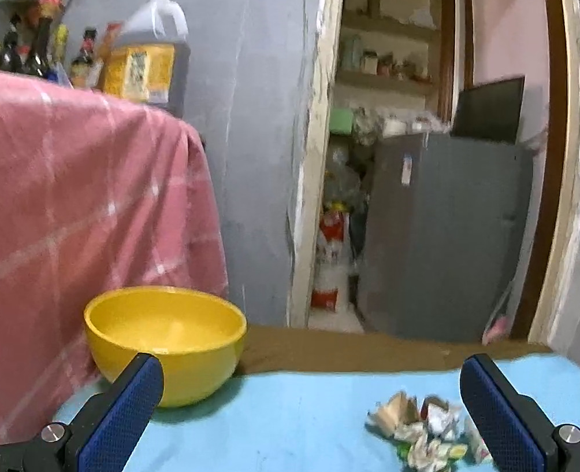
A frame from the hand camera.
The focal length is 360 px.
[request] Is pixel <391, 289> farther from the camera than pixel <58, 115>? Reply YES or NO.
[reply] YES
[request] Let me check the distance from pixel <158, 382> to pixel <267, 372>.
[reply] 22.9 centimetres
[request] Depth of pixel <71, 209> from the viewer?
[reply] 25.2 centimetres
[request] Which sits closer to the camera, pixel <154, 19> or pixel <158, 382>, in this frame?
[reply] Pixel <158, 382>
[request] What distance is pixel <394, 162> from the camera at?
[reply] 128.9 centimetres
